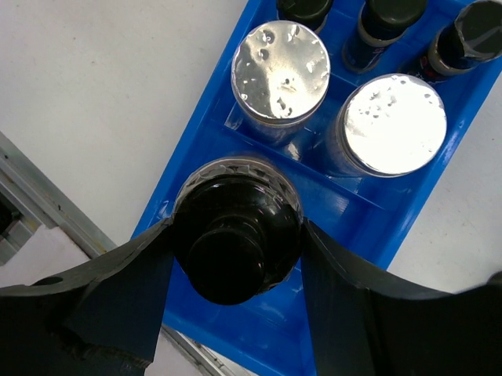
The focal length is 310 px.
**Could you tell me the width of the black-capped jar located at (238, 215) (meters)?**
0.052

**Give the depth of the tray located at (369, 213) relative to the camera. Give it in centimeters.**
30.0

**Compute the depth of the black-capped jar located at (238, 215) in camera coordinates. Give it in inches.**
4.6

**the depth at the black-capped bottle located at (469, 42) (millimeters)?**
206

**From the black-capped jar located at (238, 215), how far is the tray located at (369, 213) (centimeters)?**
22.0

